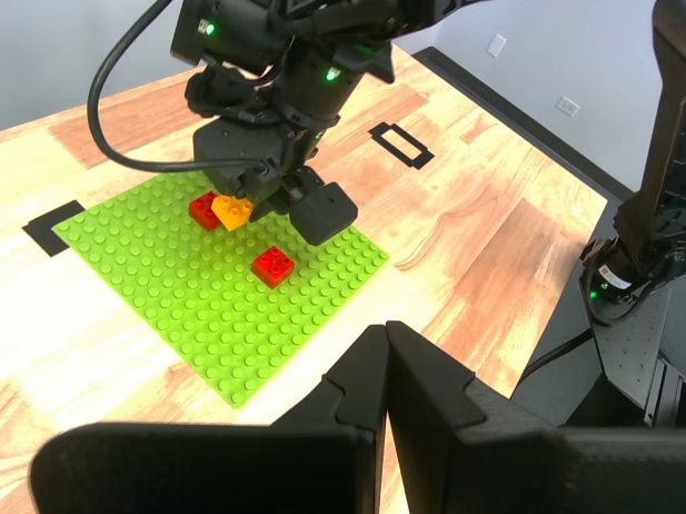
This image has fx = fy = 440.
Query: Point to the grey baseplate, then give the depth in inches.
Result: No grey baseplate visible.
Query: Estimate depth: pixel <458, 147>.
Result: Around 28.3 inches.
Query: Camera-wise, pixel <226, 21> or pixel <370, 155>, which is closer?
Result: Pixel <226, 21>.
